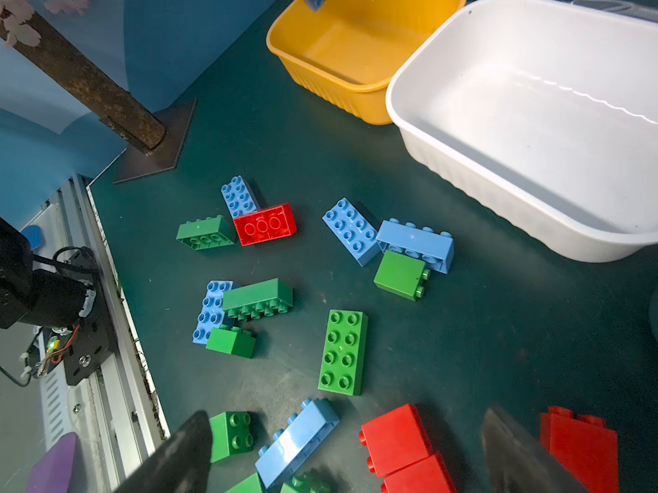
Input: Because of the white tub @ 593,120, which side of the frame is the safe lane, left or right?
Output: left
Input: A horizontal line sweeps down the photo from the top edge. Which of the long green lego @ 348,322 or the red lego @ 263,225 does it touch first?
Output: the red lego
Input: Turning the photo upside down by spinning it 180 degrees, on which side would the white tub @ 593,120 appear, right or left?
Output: left
